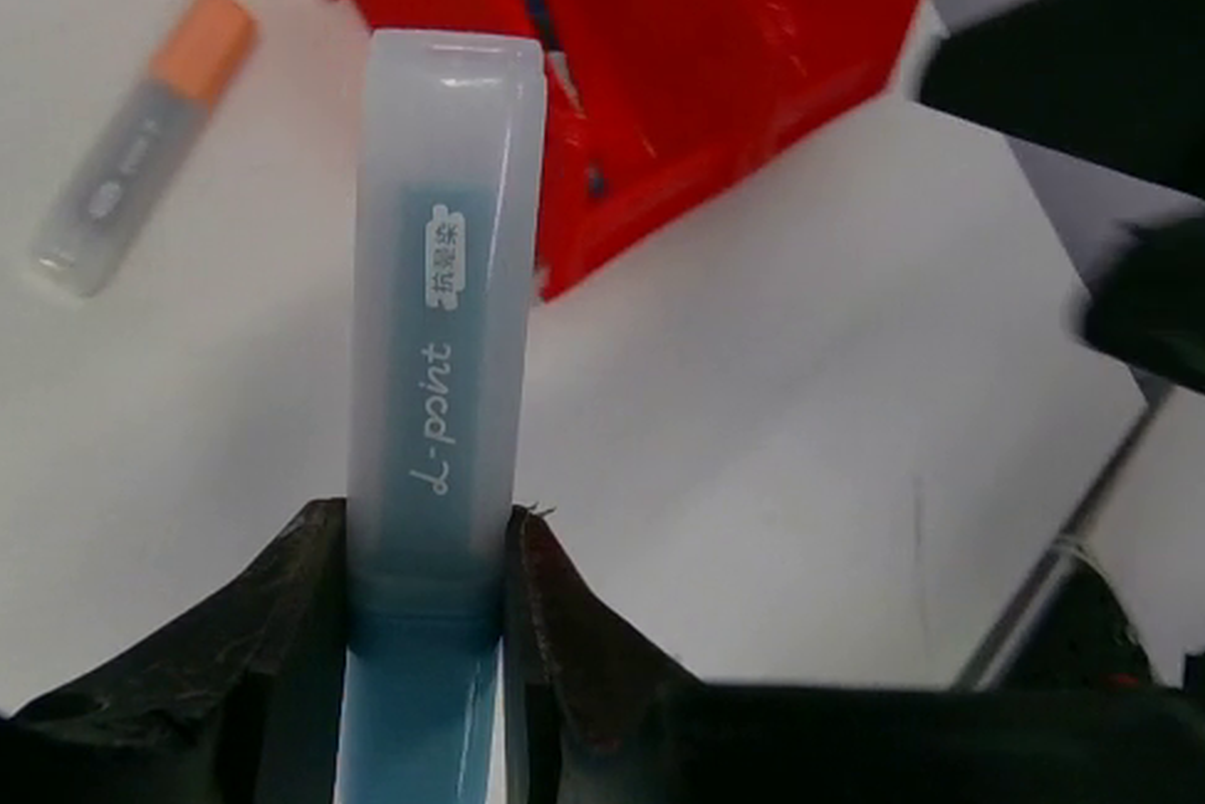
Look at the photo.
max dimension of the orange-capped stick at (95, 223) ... 11 centimetres
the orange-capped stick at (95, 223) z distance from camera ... 30 centimetres
